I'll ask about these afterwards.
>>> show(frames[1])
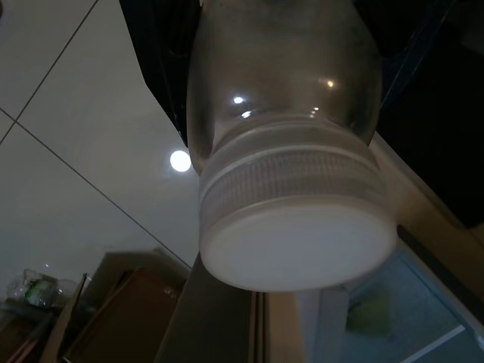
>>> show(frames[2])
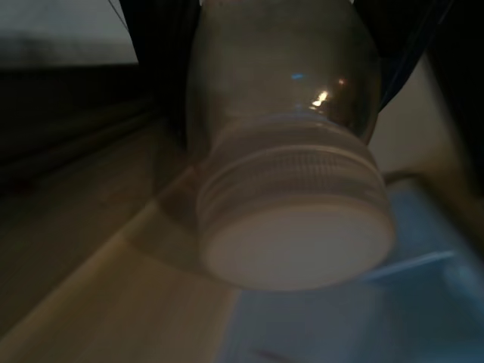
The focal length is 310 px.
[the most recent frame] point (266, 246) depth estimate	7 cm
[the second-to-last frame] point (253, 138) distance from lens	6 cm
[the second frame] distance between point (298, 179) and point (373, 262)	3 cm
